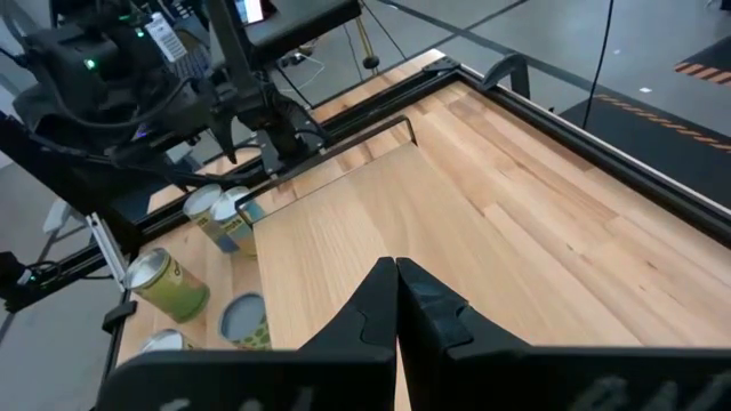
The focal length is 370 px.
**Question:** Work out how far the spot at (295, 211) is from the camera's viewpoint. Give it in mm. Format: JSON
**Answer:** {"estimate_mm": 393}

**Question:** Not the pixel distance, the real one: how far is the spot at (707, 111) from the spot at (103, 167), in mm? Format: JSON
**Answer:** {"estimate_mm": 2098}

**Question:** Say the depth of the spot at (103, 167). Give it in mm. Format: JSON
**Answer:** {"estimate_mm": 627}

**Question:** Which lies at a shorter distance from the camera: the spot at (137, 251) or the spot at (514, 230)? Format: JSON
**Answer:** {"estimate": "spot at (514, 230)"}

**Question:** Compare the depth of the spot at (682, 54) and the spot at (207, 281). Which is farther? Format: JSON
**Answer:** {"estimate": "spot at (682, 54)"}

